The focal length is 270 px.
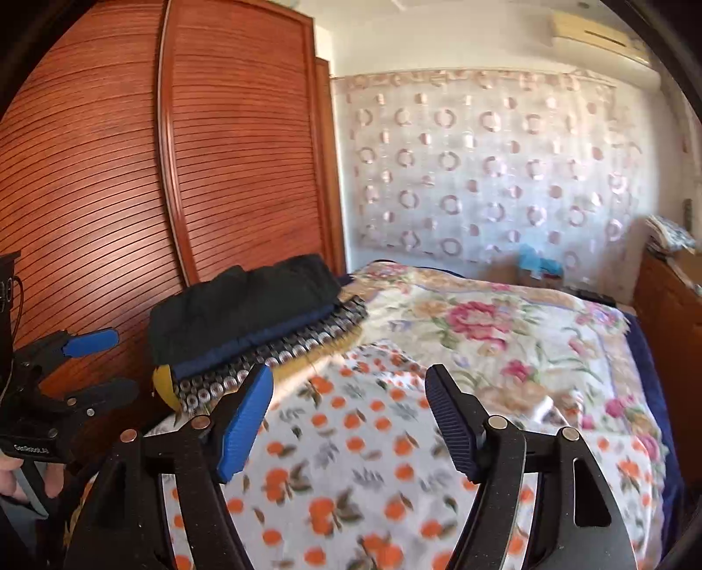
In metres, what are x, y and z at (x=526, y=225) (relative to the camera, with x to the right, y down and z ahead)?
(1.184, -0.511, 1.501)

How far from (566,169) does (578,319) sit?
1.05 m

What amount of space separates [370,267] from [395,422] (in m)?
1.18

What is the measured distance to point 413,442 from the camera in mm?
306

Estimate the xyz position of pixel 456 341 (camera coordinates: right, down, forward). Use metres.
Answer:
(0.366, 0.135, 0.885)

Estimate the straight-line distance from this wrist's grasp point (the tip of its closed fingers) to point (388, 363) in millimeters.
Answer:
697

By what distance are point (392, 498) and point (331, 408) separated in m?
0.16

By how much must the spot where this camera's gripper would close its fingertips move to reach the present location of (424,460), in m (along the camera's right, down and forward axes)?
(0.090, 0.153, 0.151)

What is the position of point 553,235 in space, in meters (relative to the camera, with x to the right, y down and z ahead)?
(1.361, -0.442, 1.411)

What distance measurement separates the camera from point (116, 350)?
53.2 centimetres

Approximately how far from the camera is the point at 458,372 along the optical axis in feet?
2.48

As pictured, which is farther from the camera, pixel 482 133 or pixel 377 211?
pixel 377 211

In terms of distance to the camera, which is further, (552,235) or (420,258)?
(420,258)

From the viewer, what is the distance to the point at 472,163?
1.51 meters

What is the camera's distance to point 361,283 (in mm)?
1253

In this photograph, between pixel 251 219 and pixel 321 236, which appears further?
pixel 321 236

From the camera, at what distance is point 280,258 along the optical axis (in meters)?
1.02

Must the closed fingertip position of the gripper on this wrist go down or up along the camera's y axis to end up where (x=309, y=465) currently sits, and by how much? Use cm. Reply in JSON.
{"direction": "down", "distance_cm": 16.3}

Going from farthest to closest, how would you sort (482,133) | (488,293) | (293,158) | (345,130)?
(345,130) → (482,133) → (488,293) → (293,158)

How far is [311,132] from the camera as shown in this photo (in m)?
0.99

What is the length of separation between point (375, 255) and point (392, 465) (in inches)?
80.13

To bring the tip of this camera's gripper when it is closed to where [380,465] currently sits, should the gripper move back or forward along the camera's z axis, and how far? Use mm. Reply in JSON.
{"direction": "forward", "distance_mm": 153}

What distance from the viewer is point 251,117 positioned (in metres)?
0.73

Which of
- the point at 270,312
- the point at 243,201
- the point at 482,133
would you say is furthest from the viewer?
the point at 482,133

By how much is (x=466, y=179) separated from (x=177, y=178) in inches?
65.94

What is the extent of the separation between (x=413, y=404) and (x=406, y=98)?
195.1 cm

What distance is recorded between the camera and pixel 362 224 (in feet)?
7.08
